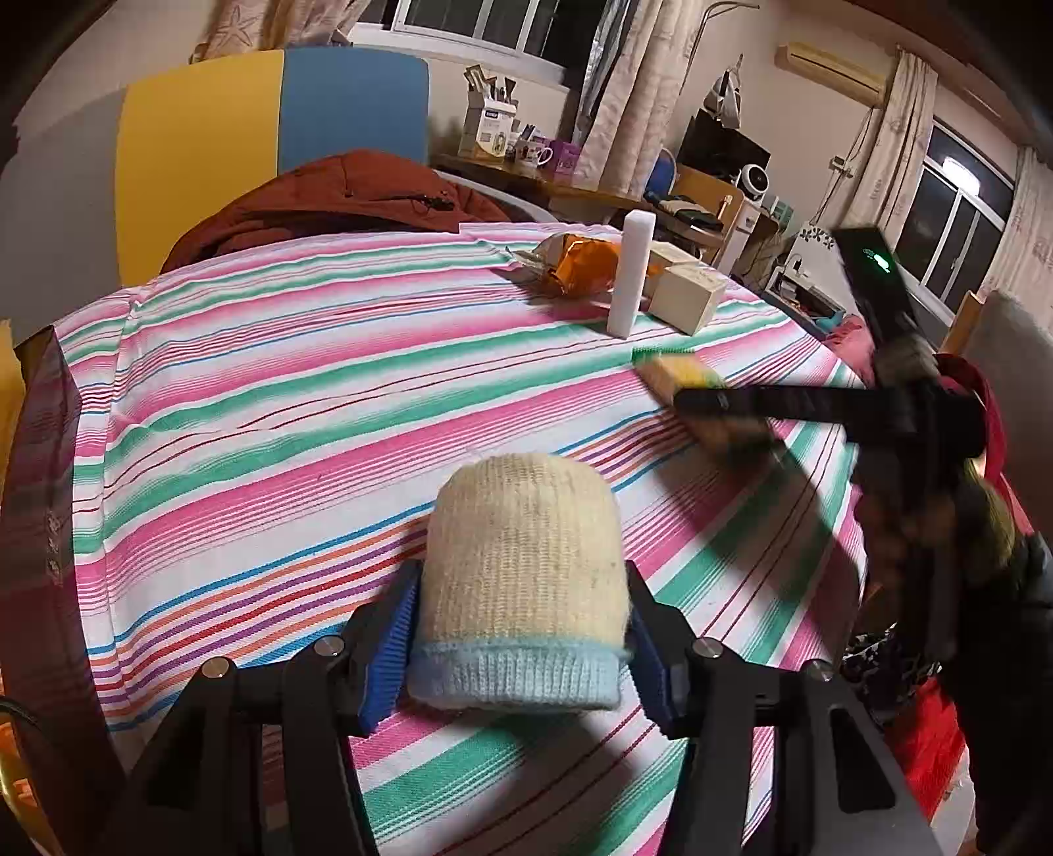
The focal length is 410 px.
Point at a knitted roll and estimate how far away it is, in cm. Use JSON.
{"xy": [524, 590], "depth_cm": 8.8}
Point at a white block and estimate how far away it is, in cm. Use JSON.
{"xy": [689, 292], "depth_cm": 32.7}
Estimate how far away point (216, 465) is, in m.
0.132
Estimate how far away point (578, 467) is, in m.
0.113
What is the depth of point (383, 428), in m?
0.171
